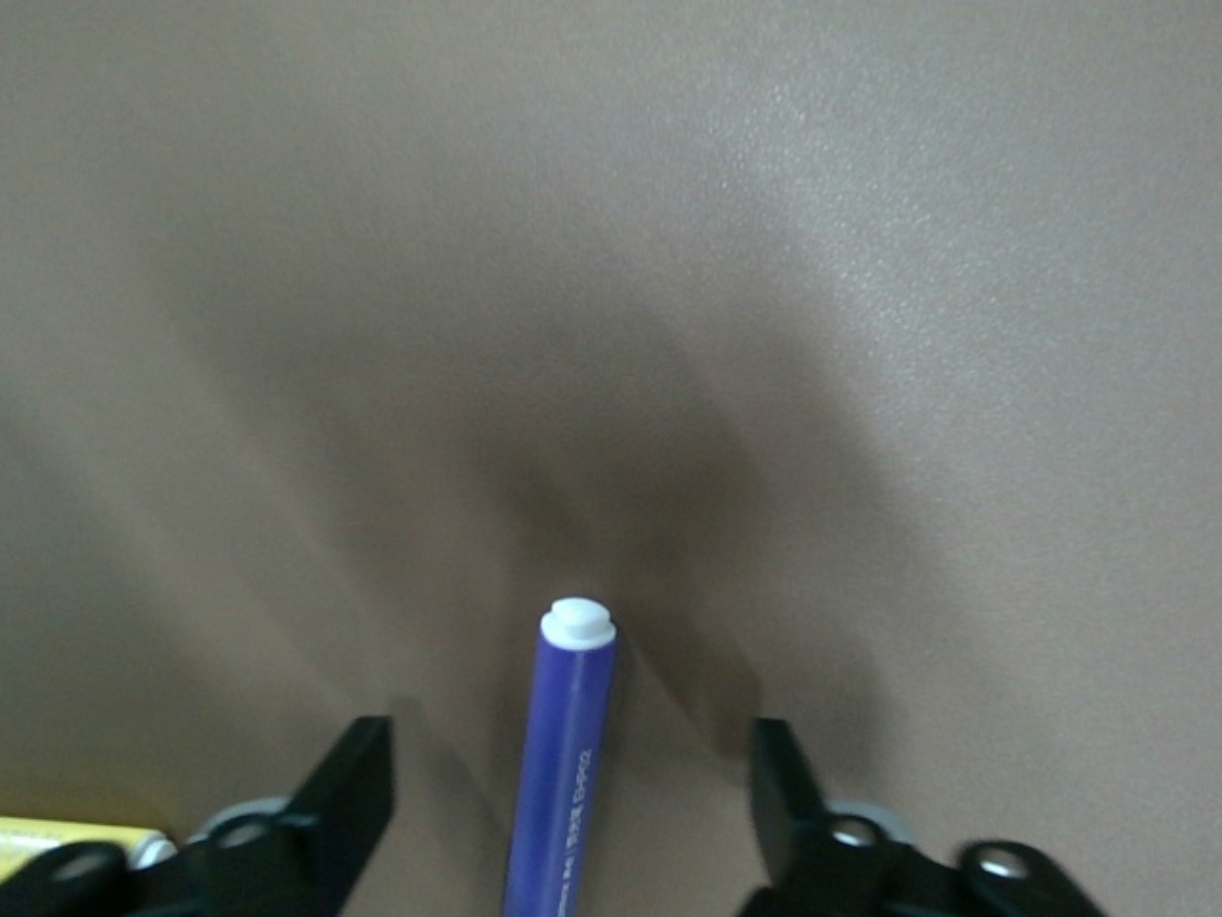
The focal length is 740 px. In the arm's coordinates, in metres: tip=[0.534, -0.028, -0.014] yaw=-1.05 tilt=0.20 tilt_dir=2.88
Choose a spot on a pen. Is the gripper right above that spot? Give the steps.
Pen: pixel (568, 755)
Going straight down, the gripper lands at: (570, 746)
Error right in the image: about 0.002 m
Error up in the image: about 0.008 m
Image right, in the arm's axes = (cos(yaw), sin(yaw)) = (cos(-1.05), sin(-1.05)) = (0.498, -0.867)
Image up, in the arm's axes = (-sin(yaw), cos(yaw)) = (0.867, 0.498)
Move = error right * image right + error up * image up = 0.002 * (0.498, -0.867) + 0.008 * (0.867, 0.498) = (0.008, 0.002) m
New position = tip + move = (0.534, -0.028) + (0.008, 0.002) = (0.542, -0.026) m
Distance to move = sqrt(0.008^2 + 0.002^2) = 0.008 m
Lined up (within 0.02 m)? 0.008 < 0.02, so yes
